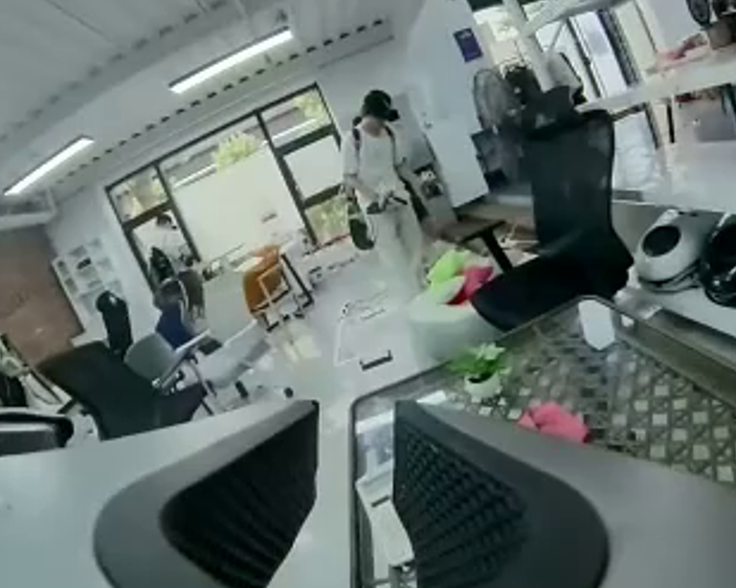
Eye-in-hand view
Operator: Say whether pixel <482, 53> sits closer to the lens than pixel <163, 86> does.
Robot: No
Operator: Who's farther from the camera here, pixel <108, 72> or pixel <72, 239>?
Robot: Pixel <72, 239>
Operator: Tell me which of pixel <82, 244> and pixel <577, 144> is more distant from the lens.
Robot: Pixel <82, 244>
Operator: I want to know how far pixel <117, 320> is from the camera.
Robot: About 2.72 m
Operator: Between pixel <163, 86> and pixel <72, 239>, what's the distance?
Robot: About 2.66 m
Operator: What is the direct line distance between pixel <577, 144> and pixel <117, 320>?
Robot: About 3.43 m
